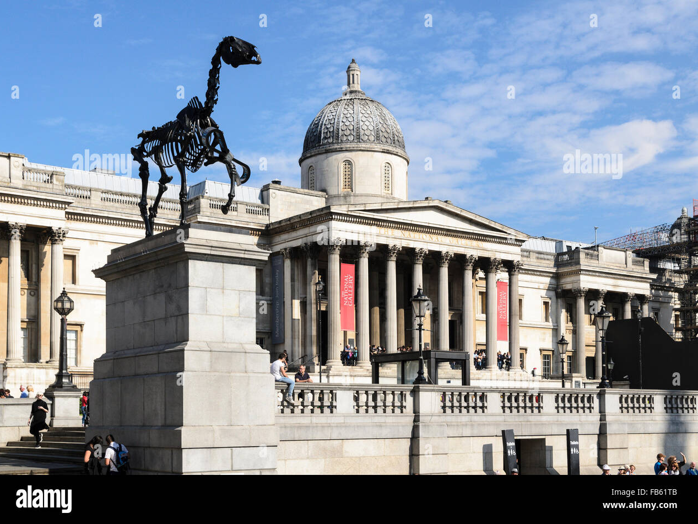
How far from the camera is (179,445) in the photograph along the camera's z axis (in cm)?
1567

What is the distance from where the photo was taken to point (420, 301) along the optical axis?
27.9m

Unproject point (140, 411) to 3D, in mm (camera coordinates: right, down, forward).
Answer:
(-3856, 2762, 17037)

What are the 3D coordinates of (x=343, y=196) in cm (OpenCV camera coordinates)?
(-38, -448, 6331)

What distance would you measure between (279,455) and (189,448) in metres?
4.51

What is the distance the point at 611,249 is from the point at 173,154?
202 ft

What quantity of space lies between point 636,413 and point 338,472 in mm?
11454

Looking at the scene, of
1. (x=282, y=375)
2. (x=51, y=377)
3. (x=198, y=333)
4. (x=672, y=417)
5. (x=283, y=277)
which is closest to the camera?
(x=198, y=333)

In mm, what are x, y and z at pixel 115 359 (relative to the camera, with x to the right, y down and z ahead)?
(-4592, 1927, 18175)

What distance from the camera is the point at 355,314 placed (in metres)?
55.4

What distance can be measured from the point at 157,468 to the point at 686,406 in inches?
780

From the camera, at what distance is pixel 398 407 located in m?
22.9

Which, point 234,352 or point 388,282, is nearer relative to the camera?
point 234,352

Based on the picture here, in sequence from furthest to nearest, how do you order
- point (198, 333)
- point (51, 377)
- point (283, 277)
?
point (283, 277)
point (51, 377)
point (198, 333)

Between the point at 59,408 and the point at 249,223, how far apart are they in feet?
96.8

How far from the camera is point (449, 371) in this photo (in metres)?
53.3

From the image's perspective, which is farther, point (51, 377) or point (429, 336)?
point (429, 336)

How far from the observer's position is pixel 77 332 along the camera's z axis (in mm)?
52521

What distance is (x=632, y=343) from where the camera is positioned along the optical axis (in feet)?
112

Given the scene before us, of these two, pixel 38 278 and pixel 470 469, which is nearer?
pixel 470 469

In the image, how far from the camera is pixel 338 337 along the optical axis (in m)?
53.6

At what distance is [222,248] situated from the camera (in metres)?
16.7

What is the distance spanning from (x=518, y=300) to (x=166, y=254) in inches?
1938
